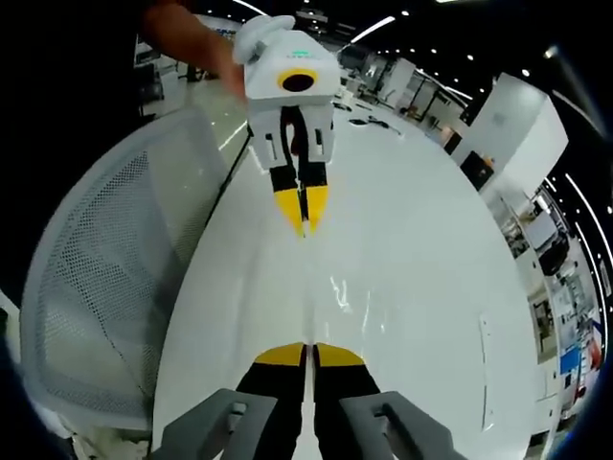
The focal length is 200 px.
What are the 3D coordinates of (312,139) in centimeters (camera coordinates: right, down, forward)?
(0.5, -10.1, 17.2)

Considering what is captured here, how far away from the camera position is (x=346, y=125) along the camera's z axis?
68.7 centimetres

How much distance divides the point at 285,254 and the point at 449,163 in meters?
1.335

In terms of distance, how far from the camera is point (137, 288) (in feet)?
0.564

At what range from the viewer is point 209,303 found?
0.219 meters

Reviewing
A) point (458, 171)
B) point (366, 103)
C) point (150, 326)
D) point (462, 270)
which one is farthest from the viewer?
point (366, 103)

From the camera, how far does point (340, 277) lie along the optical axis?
294 mm

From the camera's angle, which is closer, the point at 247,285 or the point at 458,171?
the point at 247,285

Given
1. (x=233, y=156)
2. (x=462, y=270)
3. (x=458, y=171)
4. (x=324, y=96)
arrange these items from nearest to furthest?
(x=324, y=96)
(x=233, y=156)
(x=462, y=270)
(x=458, y=171)

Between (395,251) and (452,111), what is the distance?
6.368 metres

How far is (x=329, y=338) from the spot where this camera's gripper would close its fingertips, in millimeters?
127

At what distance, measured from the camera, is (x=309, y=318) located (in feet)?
0.808

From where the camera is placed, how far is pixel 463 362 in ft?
0.851

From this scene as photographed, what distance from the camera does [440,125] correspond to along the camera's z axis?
4.159m

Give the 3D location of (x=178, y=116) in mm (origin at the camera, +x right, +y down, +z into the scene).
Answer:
(-207, -210, 228)

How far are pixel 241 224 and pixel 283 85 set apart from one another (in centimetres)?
21.4

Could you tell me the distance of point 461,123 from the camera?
347.9 centimetres

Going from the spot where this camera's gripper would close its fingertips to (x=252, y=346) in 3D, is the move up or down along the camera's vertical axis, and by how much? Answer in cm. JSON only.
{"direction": "down", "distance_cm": 5.9}

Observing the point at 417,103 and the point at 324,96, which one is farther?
the point at 417,103

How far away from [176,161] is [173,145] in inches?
1.10

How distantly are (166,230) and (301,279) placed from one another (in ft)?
0.667

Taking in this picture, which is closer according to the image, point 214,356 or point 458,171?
point 214,356

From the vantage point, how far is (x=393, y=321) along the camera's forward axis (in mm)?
276

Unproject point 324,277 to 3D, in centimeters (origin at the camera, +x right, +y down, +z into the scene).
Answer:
(2.4, 4.4, 28.6)

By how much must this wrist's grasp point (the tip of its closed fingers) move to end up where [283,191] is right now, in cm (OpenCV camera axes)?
(-3.4, -10.8, 6.1)

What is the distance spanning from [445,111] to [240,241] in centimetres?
666.6

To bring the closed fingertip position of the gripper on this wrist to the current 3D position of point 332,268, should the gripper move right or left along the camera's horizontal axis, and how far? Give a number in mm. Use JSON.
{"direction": "right", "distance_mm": 27}
